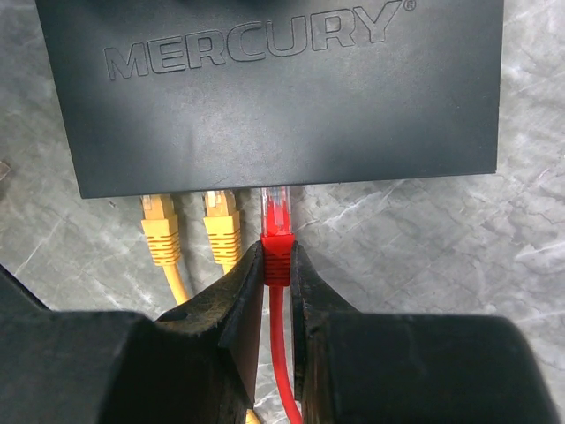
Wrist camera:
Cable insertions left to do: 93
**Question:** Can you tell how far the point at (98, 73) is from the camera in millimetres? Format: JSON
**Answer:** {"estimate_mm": 128}

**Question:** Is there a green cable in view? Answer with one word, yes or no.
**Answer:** No

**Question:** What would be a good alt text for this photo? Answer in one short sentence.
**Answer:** A black gripper holds a network cable's plug at the edge of a black Mercury box on a grey marbled surface.

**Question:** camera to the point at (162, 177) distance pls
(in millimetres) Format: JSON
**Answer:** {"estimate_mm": 134}

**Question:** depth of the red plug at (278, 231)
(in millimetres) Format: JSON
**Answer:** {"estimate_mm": 140}

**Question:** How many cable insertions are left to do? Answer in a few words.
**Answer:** 93 cable insertions

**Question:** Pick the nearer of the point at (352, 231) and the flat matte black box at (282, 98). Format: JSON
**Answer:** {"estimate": "flat matte black box at (282, 98)"}

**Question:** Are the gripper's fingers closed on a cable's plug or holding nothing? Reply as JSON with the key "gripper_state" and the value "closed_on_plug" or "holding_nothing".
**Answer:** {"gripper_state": "closed_on_plug"}

